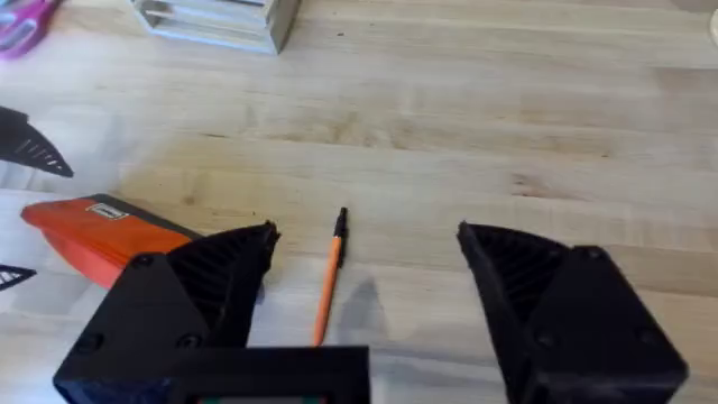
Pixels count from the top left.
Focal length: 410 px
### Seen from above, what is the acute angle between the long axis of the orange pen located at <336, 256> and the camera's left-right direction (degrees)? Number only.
80

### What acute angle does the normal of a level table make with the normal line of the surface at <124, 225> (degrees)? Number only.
57

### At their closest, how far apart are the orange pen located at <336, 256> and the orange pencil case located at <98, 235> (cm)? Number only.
13.5

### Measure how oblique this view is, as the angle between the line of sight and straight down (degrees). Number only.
18

